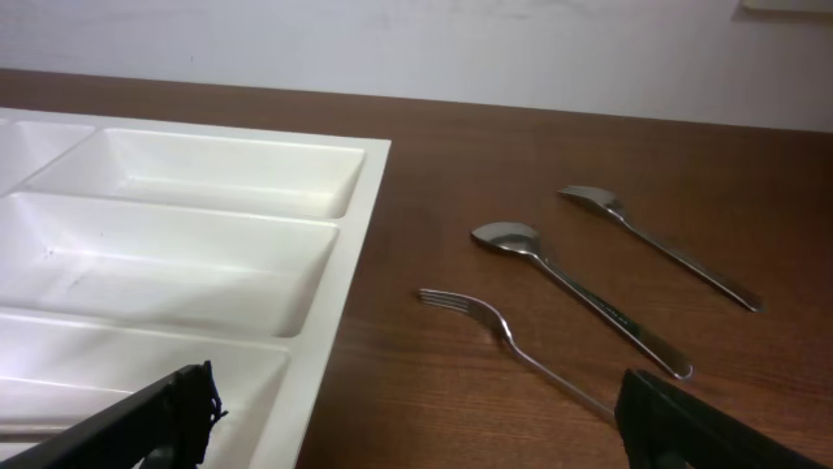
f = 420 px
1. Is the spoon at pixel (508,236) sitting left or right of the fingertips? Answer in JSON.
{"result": "right"}
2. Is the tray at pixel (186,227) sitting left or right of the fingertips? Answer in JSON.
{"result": "left"}
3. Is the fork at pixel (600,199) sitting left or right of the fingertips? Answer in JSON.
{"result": "right"}
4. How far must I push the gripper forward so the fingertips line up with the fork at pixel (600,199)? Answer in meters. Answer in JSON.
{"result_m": 0.306}
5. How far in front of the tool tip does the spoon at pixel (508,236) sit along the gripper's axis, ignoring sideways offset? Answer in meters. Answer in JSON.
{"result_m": 0.250}
